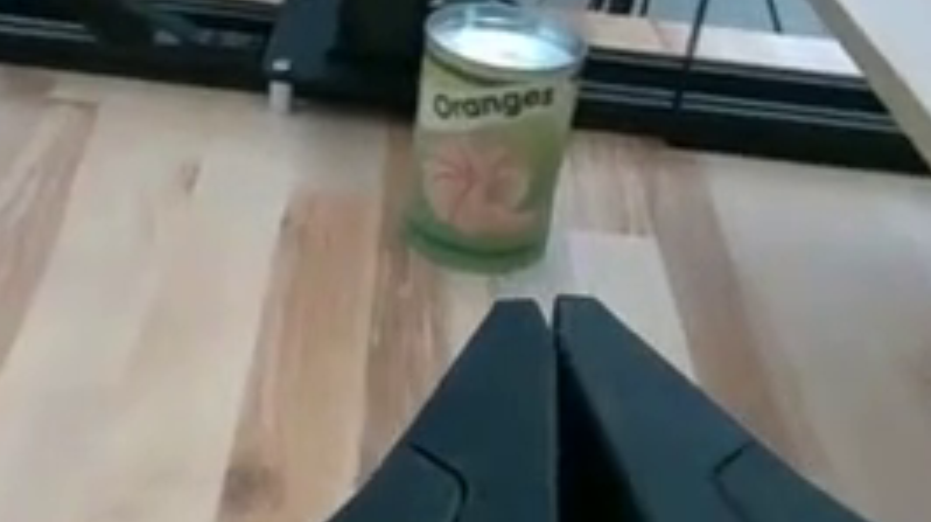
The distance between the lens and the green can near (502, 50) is 46.3 cm.
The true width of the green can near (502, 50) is 6.2 cm.
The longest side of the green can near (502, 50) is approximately 11.2 cm.
